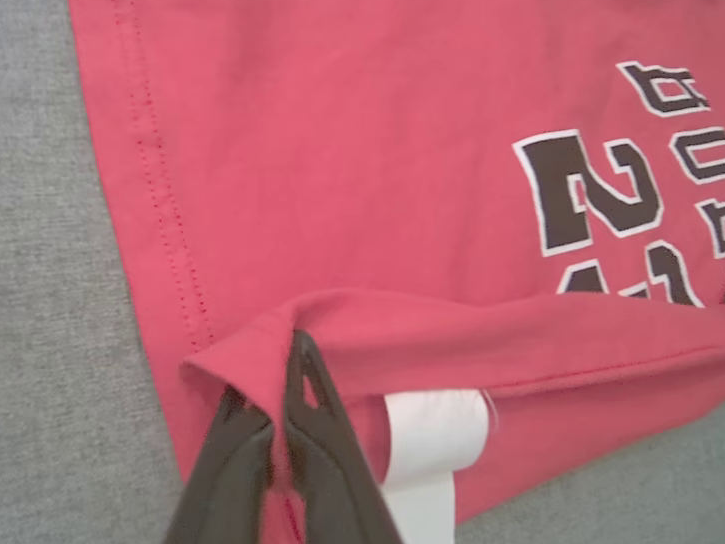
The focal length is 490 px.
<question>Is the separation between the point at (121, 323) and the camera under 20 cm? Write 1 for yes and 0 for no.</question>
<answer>1</answer>
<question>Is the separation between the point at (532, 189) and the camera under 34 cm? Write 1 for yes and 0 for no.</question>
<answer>1</answer>
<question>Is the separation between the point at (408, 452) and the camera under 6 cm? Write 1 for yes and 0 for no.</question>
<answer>0</answer>
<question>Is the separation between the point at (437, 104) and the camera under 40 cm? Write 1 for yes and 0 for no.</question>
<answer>1</answer>
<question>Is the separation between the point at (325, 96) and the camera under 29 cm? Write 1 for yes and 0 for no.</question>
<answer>1</answer>
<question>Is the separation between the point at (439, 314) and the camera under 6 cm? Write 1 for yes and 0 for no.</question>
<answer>0</answer>
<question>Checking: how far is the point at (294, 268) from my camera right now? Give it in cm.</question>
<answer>13.9 cm.</answer>
